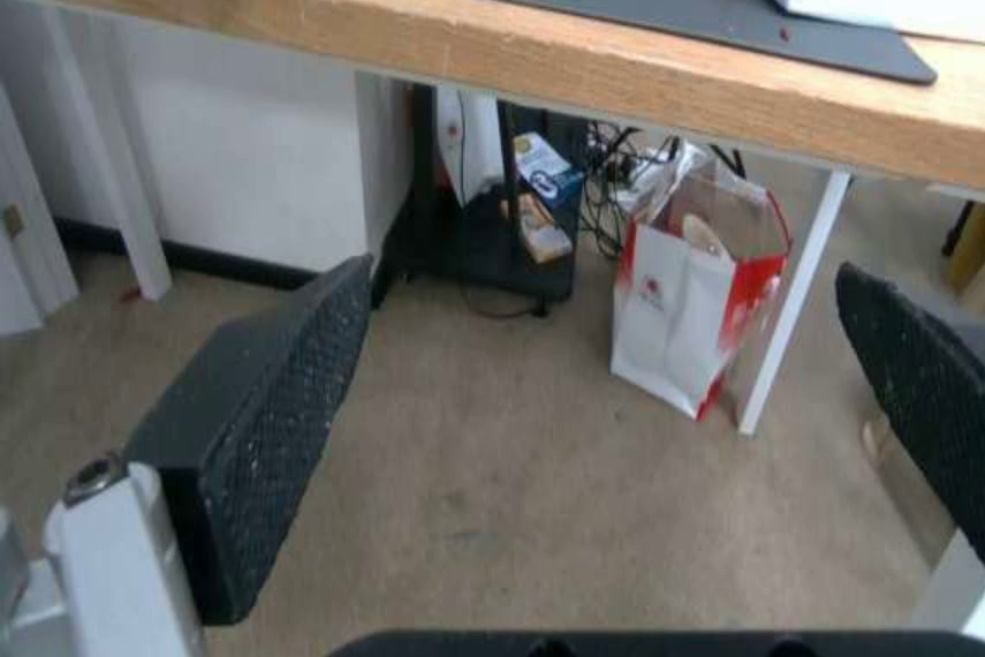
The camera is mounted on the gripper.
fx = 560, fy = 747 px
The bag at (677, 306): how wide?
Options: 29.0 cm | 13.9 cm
29.0 cm
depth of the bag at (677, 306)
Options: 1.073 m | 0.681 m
1.073 m
